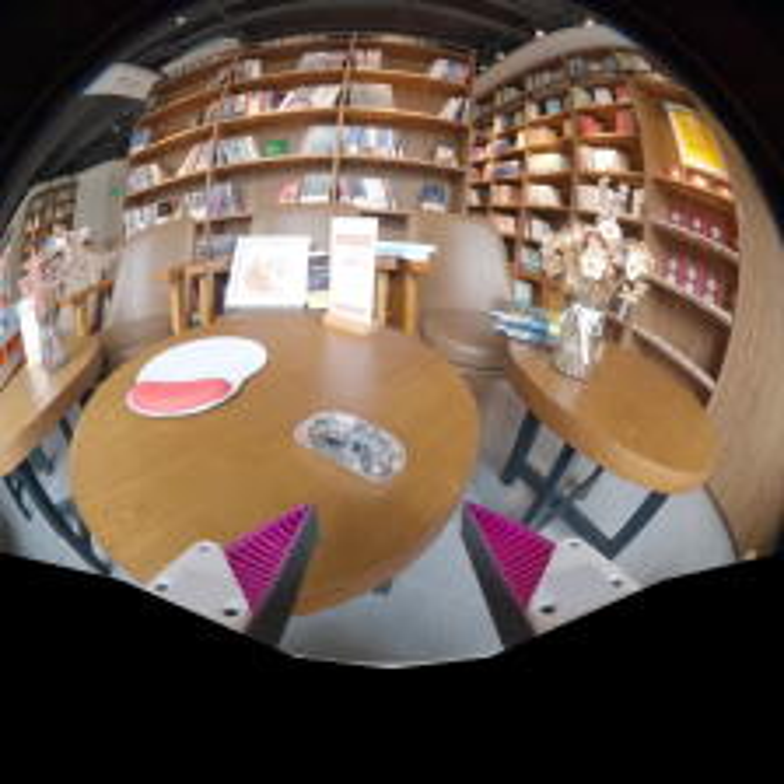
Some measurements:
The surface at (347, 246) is sixteen centimetres above the work surface.
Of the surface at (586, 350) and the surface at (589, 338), the surface at (586, 350) is lower.
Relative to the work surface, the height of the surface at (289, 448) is zero centimetres.
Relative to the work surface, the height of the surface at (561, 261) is twenty centimetres.
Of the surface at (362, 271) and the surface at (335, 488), the surface at (362, 271) is higher.
